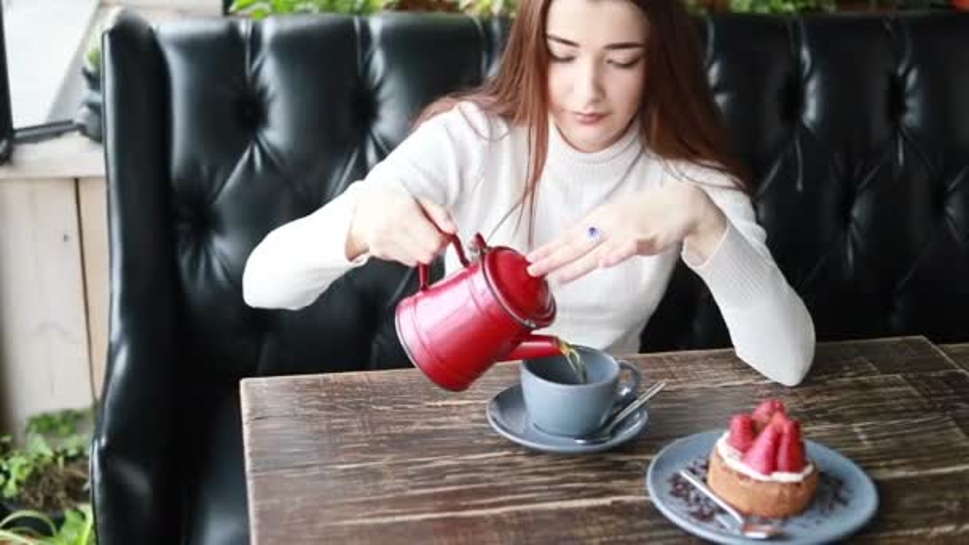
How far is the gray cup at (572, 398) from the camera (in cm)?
106.5
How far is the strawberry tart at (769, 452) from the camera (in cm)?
94.5
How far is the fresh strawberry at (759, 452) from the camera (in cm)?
94.0
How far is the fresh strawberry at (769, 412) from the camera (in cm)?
99.3
